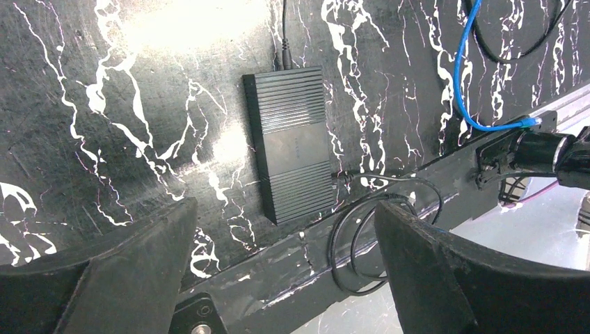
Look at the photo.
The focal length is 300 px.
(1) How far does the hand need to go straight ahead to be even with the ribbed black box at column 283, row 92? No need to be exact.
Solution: approx. 135 millimetres
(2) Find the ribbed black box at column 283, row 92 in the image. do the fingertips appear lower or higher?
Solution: lower
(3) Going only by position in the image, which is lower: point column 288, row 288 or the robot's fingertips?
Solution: point column 288, row 288
